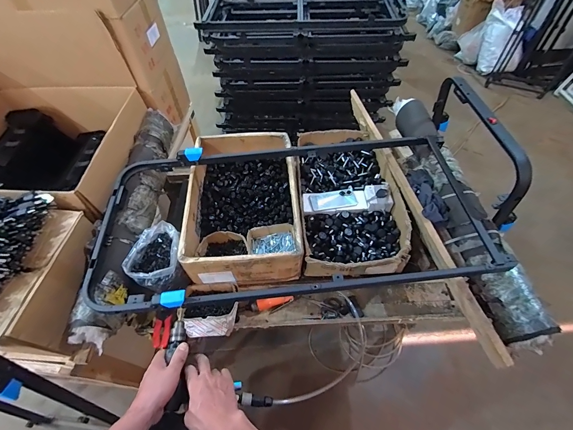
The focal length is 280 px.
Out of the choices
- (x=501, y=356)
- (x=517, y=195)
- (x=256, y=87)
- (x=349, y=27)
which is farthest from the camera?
(x=256, y=87)

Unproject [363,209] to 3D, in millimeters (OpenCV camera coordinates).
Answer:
(271, -19, 1005)

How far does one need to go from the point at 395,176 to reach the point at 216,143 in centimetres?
67.3

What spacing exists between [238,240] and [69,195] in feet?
1.645

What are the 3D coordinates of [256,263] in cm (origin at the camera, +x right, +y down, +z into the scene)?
(-8.5, 13.8, 81.1)

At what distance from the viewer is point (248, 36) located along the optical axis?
1502mm

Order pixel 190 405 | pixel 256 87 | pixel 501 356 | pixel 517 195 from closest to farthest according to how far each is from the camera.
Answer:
1. pixel 190 405
2. pixel 501 356
3. pixel 517 195
4. pixel 256 87

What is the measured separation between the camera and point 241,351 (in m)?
1.484

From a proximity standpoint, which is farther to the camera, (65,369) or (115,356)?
(115,356)

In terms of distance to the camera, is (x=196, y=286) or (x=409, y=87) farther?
(x=409, y=87)

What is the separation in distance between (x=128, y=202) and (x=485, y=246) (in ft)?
3.417

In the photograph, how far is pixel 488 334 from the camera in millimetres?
672

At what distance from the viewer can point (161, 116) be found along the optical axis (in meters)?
1.172

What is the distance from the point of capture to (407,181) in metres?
0.948

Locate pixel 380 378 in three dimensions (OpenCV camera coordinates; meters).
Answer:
(0.476, 0.826, 1.438)

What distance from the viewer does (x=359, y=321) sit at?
866mm

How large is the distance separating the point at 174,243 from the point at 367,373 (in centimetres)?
116.8

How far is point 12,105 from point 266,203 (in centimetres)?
113.5

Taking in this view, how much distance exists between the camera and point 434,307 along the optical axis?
36.85 inches

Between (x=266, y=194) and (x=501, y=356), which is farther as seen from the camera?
(x=266, y=194)

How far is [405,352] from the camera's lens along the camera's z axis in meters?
1.418

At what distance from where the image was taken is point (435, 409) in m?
1.227

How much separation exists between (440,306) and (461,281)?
21.8 centimetres
